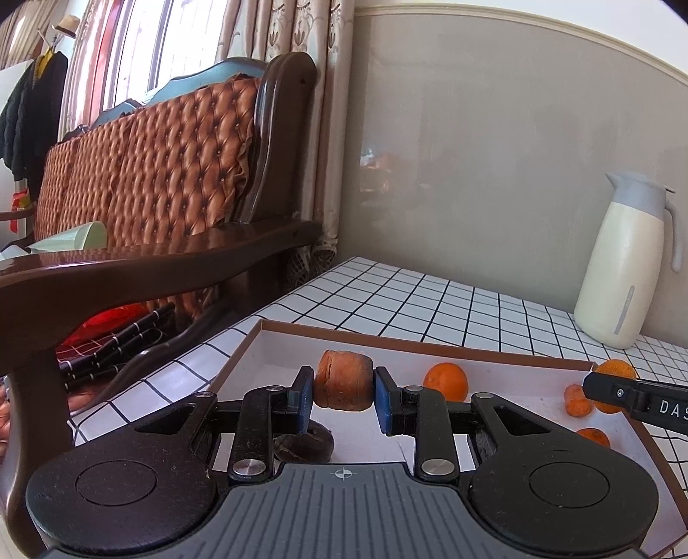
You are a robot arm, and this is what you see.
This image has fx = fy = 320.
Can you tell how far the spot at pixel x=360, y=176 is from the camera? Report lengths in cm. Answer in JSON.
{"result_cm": 61.9}

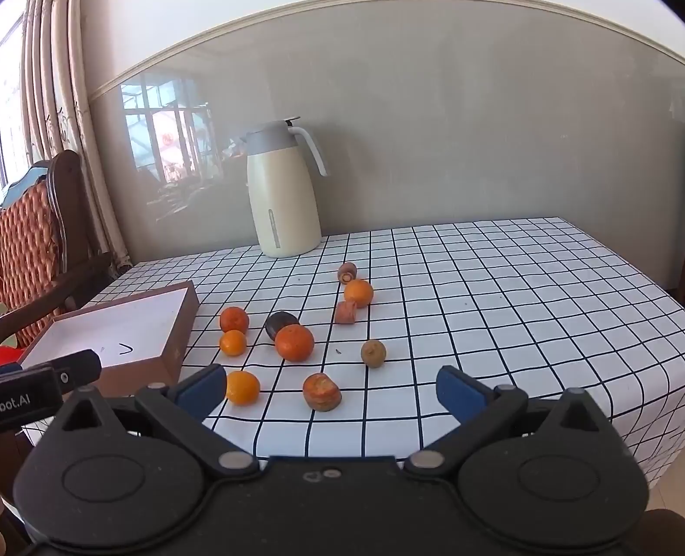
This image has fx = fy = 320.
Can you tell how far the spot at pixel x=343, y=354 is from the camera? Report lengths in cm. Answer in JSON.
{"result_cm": 35.3}

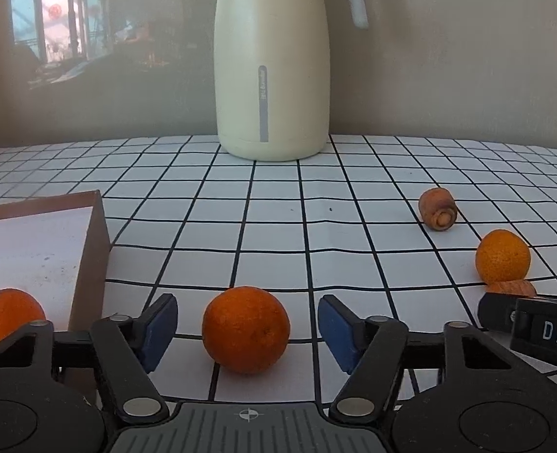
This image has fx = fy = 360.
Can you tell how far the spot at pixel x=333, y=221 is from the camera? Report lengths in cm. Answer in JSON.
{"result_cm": 28.3}

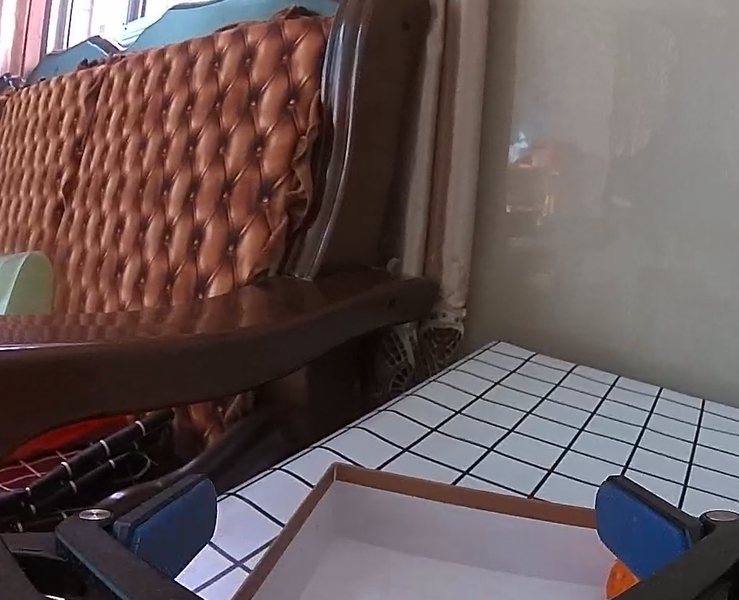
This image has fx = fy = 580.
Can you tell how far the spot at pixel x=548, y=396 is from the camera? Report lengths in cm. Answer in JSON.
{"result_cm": 49.9}

